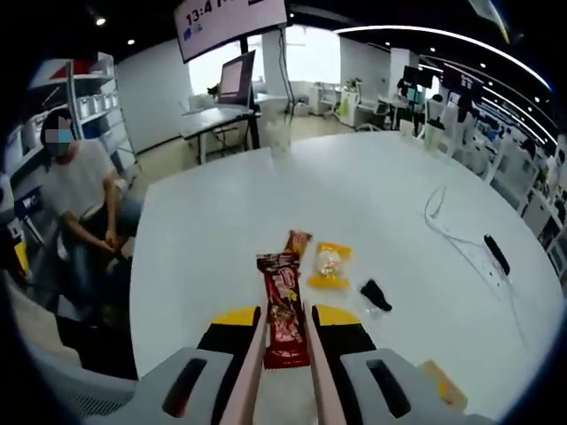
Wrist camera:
Query: Next: depth of the white table at (230, 212) minus depth of the red snack bar at (283, 305). Measure in millimeters.
Result: 220 mm.
Query: Pixel (378, 70) — depth? Measure in millimeters.
Result: 3830 mm.
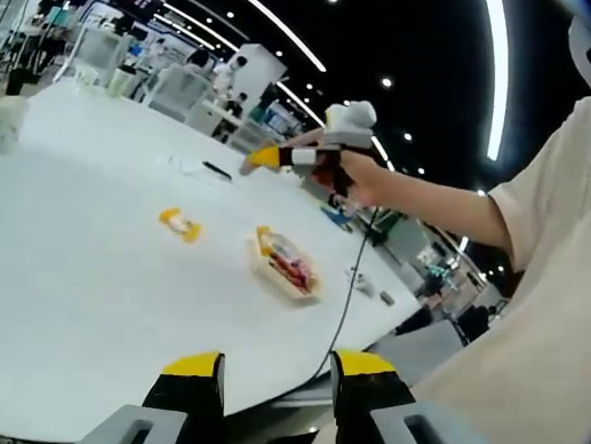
Query: Next: depth of the shallow yellow-rimmed container at (287, 267) minus depth of pixel (473, 204). Measure in millimeters.
Result: 211 mm.
Query: Pixel (112, 219) — depth? Measure in millimeters.
Result: 290 mm.
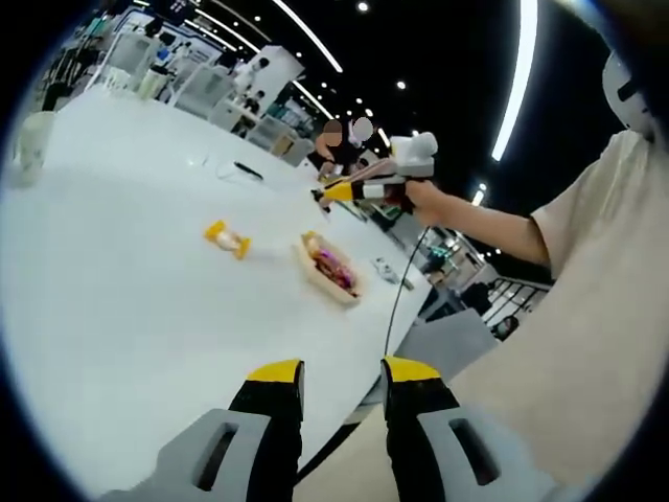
Query: Next: depth of the container at (326, 274) minus depth of pixel (324, 366). Measure in millimeters.
Result: 197 mm.
Query: Pixel (322, 426) — depth? Measure in millimeters.
Result: 202 mm.
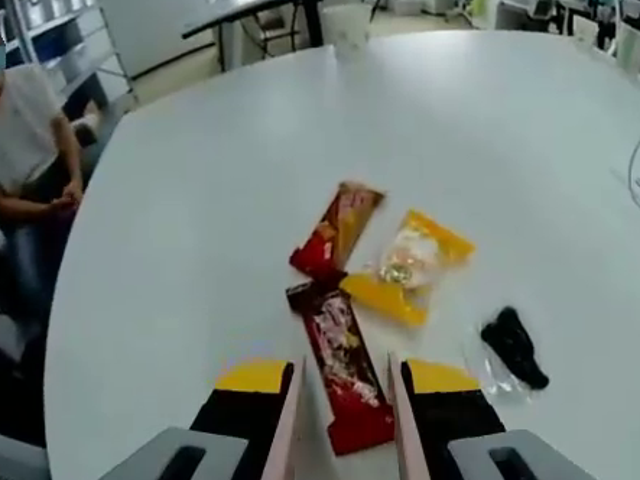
Query: Next: depth of the yellow snack packet at (412, 268) minus depth of the snack bar at (343, 365). Measure in millimeters.
Result: 22 mm.
Query: Pixel (457, 107) — depth? Measure in millimeters.
Result: 285 mm.
